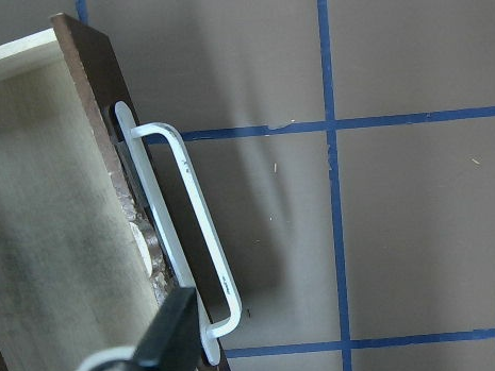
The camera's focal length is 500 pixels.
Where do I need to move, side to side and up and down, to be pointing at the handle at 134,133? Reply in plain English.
Relative to where the gripper currently aims, the handle at 134,133 lies 13.9cm to the left and 2.9cm up.
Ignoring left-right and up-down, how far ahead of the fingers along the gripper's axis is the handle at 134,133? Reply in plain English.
The approach-axis offset between the TCP and the handle at 134,133 is 19.4cm.
